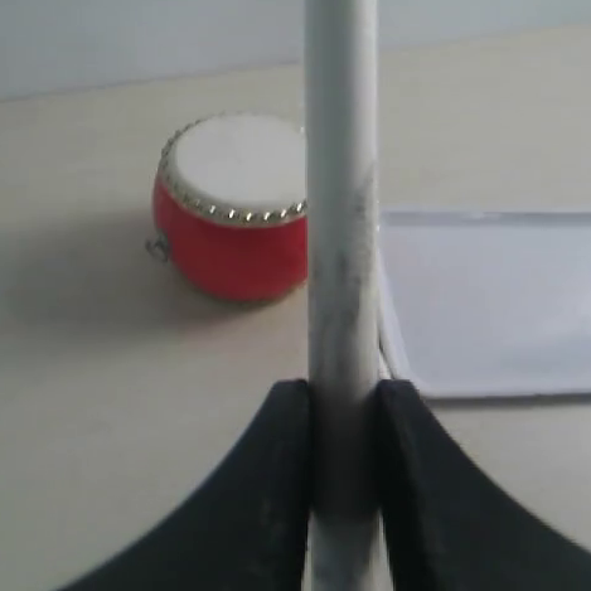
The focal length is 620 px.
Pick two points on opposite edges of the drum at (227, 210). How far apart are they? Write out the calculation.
Physical size ≈ 13.6 cm
Endpoints: (227, 115), (227, 299)
Size in pixels = 299 - 115 = 184 px
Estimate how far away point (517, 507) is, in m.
0.08
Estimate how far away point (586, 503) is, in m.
0.40
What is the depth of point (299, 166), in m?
0.43
